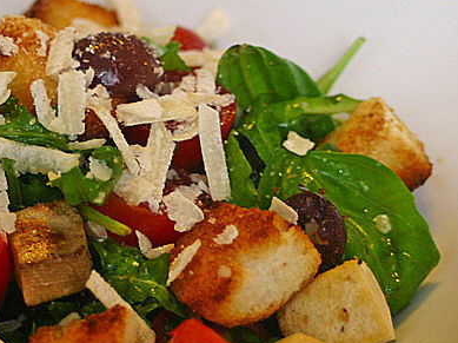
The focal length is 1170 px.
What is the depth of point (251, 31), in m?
0.298
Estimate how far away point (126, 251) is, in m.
0.224
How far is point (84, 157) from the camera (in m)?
0.229
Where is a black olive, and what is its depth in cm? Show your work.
Pixel: (119, 63)
Edges: (77, 44), (160, 80)
Apparent span = sqrt((160 - 77)^2 + (80 - 44)^2) = 90 px
Actual span: about 1.9 cm
Distance = focal length * actual span / apparent span = 1170 * 1.9 / 90 = 24.7 cm
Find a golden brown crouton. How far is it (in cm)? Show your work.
Pixel: (240, 264)
Edges: (172, 275), (317, 251)
Apparent span = sqrt((317 - 172)^2 + (275 - 251)^2) = 147 px
Actual span: about 2.6 cm
Distance = focal length * actual span / apparent span = 1170 * 2.6 / 147 = 20.7 cm
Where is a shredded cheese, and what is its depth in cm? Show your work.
Pixel: (213, 152)
Edges: (204, 103), (221, 200)
Apparent span = sqrt((221 - 204)^2 + (200 - 103)^2) = 98 px
Actual span: about 2.0 cm
Distance = focal length * actual span / apparent span = 1170 * 2.0 / 98 = 23.9 cm
